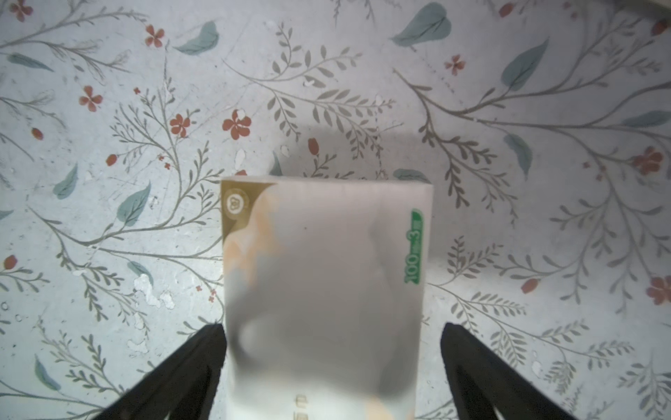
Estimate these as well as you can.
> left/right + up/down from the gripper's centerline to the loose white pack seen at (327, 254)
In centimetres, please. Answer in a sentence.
Slide 0.3 cm to the left and 3.2 cm up.
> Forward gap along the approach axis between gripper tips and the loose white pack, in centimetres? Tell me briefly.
About 1.1 cm, forward only.
